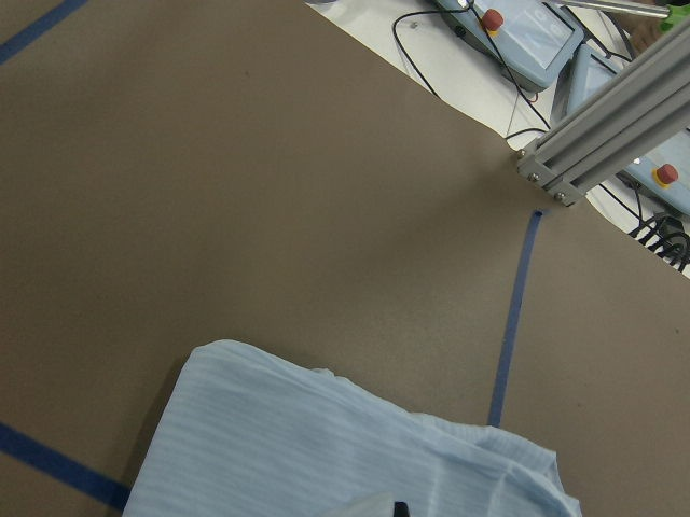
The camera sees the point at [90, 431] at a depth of twenty-five centimetres.
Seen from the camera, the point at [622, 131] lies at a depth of forty-one centimetres.
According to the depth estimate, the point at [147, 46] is thirty-six centimetres from the camera.
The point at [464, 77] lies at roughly sixty-nine centimetres from the camera.
